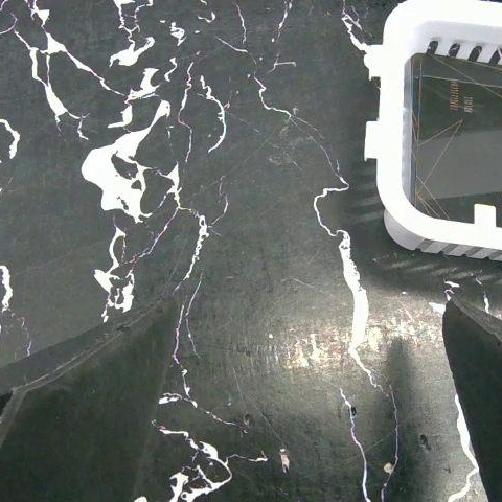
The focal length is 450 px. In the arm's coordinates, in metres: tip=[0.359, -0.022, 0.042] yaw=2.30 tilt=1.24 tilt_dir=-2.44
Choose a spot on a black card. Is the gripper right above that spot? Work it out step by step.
Black card: at (478, 131)
Where the gripper would land: (302, 326)
Gap right in the picture ~ 0.070 m
Gap up in the picture ~ 0.077 m
Picture right, in the arm's axes = (cos(yaw), sin(yaw)) = (cos(2.30), sin(2.30)) = (-0.666, 0.746)
Picture up, in the arm's axes = (-sin(yaw), cos(yaw)) = (-0.746, -0.666)
Move = gap right * picture right + gap up * picture up = 0.070 * (-0.666, 0.746) + 0.077 * (-0.746, -0.666) = (-0.104, 0.001) m
New position = tip + move = (0.359, -0.022) + (-0.104, 0.001) = (0.255, -0.021) m
Distance to move = sqrt((-0.104)**2 + 0.001**2) = 0.104 m
Lined up (within 0.02 m)? 0.104 >= 0.02, so no
